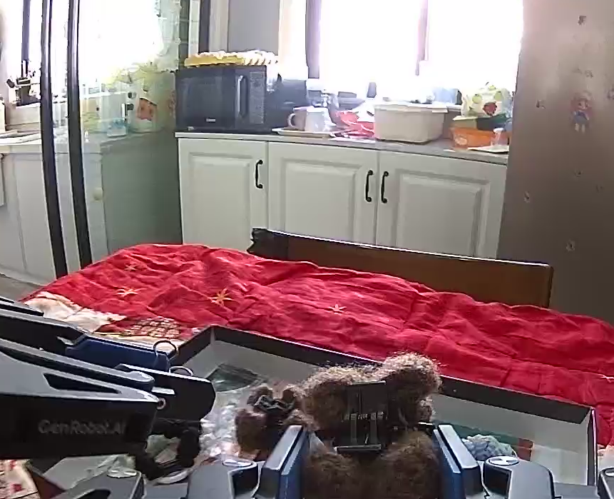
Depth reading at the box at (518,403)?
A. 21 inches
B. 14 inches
B
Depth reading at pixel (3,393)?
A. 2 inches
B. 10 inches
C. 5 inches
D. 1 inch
C
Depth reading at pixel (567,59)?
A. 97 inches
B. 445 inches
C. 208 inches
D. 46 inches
D
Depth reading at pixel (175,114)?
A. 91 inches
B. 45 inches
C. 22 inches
A
